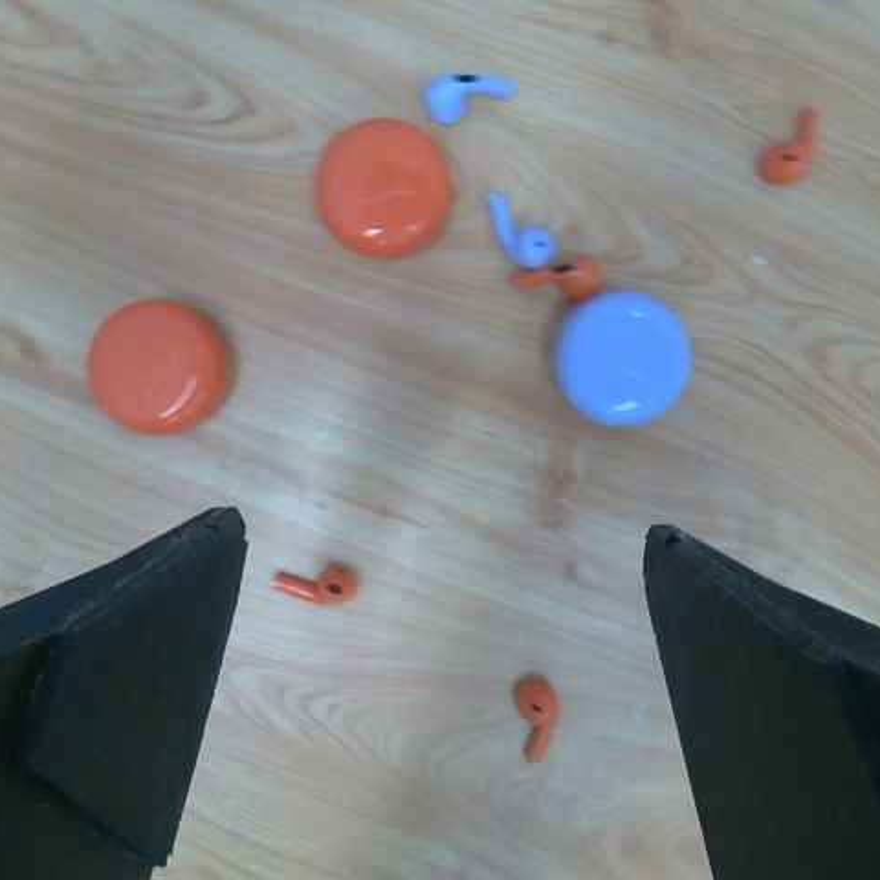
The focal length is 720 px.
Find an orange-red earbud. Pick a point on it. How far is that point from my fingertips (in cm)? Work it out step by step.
Where the fingertips would meet: pixel (438, 535), depth ≈ 14.9 cm
Orange-red earbud: pixel (538, 704), depth ≈ 27.4 cm
Forward = object depth − fingertip depth = 27.4 − 14.9 = 12.5 cm
Right of the fingertips ≈ 3.8 cm
Down from the fingertips ≈ 8.1 cm
Total distance = √(forward² + right² + down²) = √(12.5² + 3.8² + 8.1²) = 15.4 cm
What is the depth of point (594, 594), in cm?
28.0
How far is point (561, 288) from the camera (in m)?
0.27
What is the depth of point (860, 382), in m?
0.28
